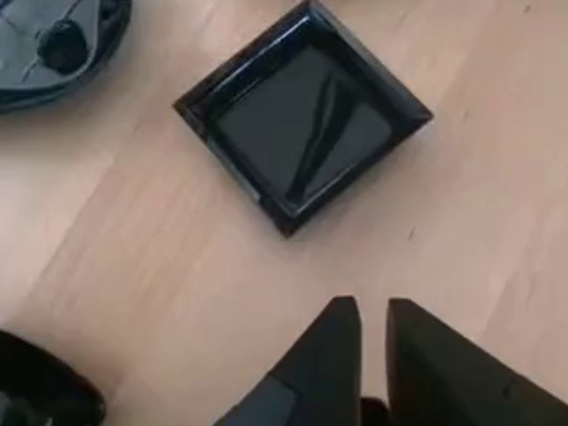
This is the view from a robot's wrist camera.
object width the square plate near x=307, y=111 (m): 0.062
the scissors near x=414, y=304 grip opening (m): no scissors in this image
